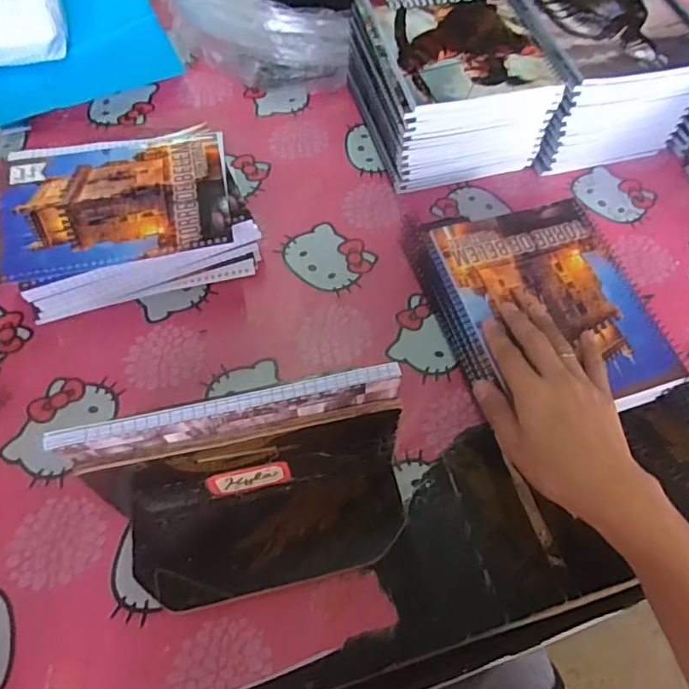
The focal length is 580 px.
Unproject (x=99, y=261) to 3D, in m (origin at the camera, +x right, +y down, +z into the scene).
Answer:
(-0.206, -0.071, 0.502)

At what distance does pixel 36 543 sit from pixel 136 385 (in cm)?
13.6

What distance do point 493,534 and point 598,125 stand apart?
1.398 feet

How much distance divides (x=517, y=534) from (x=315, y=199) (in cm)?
38.4

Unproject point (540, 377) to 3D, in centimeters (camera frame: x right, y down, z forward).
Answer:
(14.0, 2.3, 41.0)

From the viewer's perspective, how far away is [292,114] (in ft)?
2.26

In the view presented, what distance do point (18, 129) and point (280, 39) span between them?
0.31 metres

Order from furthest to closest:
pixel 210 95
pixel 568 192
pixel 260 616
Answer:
pixel 210 95 > pixel 568 192 > pixel 260 616

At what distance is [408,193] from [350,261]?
0.362 feet

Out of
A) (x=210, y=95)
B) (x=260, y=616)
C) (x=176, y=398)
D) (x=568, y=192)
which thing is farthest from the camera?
(x=210, y=95)

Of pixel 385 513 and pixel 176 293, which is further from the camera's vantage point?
pixel 176 293

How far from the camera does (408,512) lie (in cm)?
45.5

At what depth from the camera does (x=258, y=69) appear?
68.6 cm

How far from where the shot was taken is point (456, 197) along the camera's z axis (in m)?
0.62

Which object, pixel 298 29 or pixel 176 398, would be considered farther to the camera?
pixel 298 29

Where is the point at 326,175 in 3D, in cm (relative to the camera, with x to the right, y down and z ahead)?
(-2.0, -18.7, 63.6)

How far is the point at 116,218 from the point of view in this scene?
0.53 metres

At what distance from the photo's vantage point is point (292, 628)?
0.42 m

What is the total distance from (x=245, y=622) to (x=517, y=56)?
545 mm

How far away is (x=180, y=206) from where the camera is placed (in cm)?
53.2

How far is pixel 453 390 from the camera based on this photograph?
505mm

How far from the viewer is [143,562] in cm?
43.5

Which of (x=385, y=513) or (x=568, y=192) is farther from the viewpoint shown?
(x=568, y=192)
